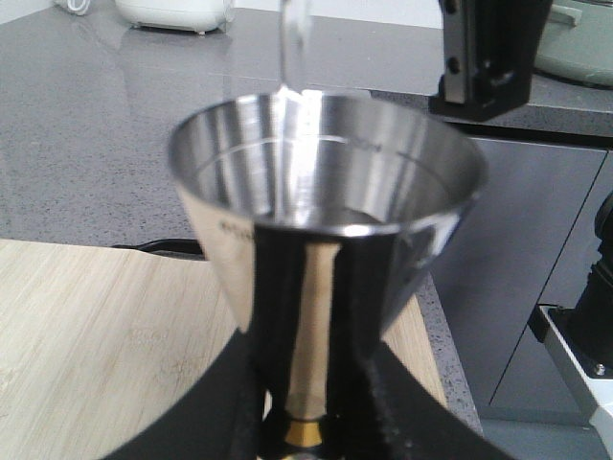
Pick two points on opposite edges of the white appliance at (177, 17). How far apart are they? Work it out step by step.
True size ≈ 19.8 cm
Endpoints: (124, 17), (232, 17)
Size in pixels = 232 - 124 = 108 px
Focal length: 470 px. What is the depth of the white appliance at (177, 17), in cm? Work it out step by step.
Depth = focal length * true size / size in pixels = 470 * 19.8 / 108 = 86.2 cm
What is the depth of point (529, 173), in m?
0.814
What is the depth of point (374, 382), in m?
0.079
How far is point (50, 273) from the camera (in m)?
0.275
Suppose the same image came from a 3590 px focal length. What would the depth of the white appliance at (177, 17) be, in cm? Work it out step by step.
Depth = focal length * true size / size in pixels = 3590 * 19.8 / 108 = 658.2 cm
